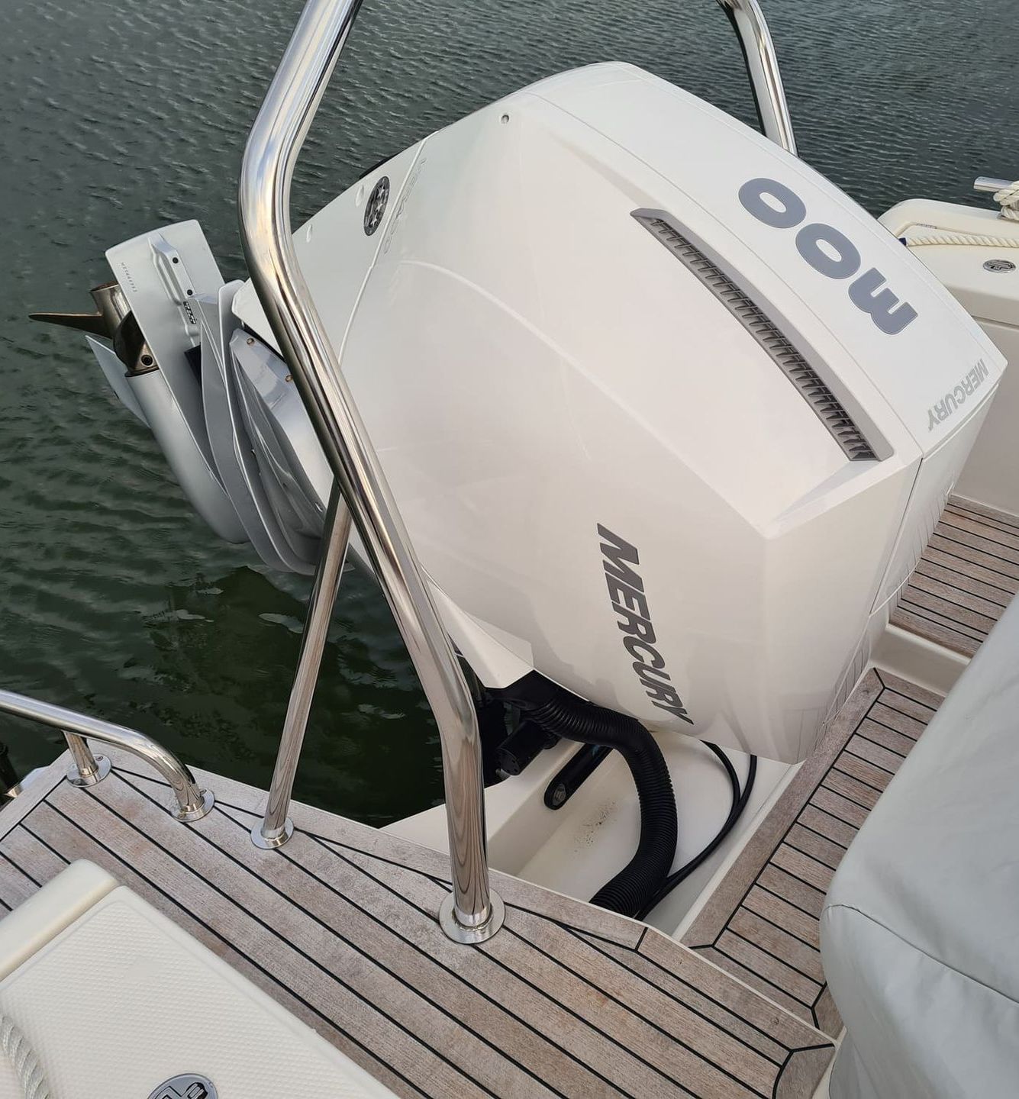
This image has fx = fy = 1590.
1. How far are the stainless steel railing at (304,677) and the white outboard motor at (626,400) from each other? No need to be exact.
59 cm
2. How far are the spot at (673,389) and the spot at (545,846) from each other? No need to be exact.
95 cm
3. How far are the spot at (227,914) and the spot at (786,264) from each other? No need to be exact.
121 cm
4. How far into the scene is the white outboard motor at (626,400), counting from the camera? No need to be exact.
210 cm
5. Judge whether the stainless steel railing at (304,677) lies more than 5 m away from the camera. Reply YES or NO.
NO
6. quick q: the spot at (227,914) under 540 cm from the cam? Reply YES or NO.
YES
